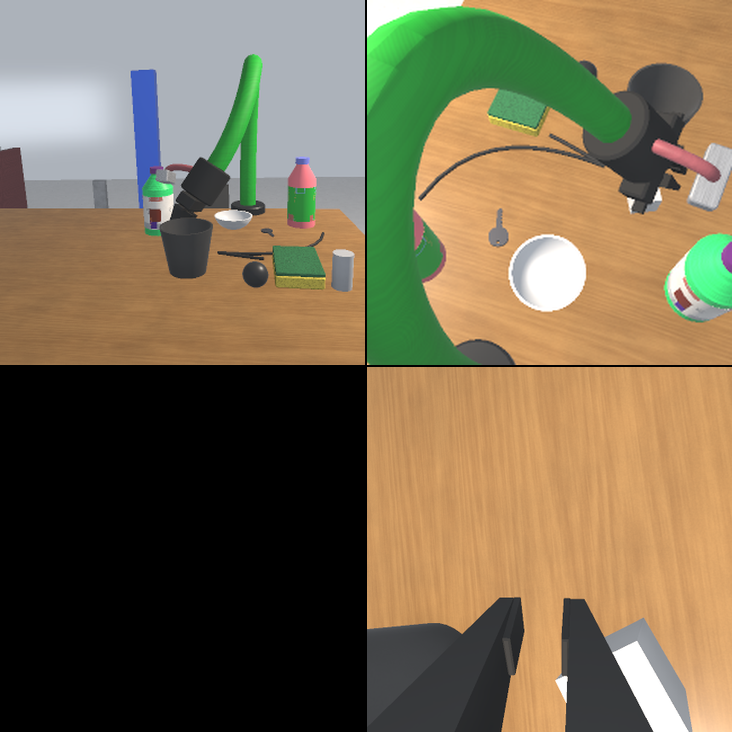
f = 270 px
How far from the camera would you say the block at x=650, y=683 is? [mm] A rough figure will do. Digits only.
86
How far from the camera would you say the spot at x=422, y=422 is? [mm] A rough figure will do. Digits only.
171
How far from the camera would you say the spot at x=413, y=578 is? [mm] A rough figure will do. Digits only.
172
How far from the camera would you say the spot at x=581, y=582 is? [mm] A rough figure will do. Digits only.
131
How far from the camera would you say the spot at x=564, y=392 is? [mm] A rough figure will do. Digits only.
135
